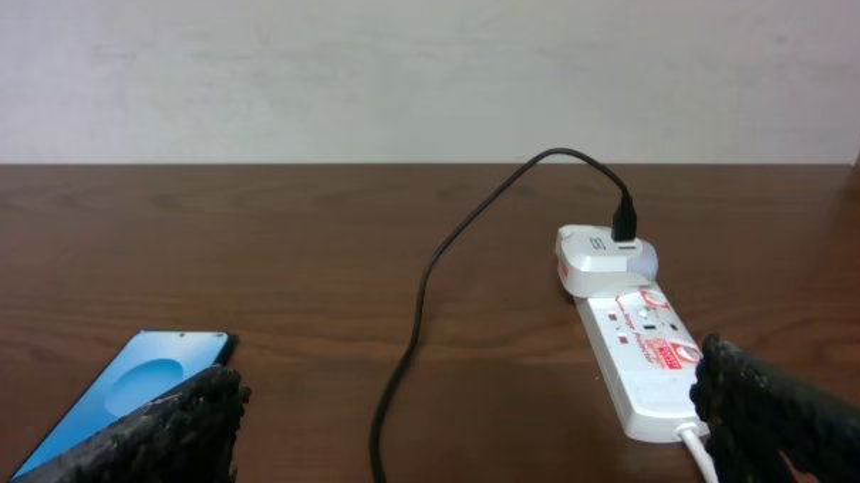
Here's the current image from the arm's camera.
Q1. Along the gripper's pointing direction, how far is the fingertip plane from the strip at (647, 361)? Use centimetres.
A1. 15.5 centimetres

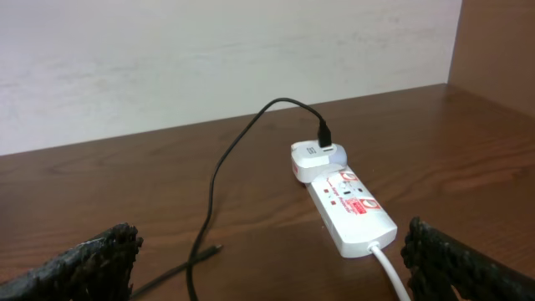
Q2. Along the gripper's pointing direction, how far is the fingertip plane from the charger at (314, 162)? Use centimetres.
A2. 22.9 centimetres

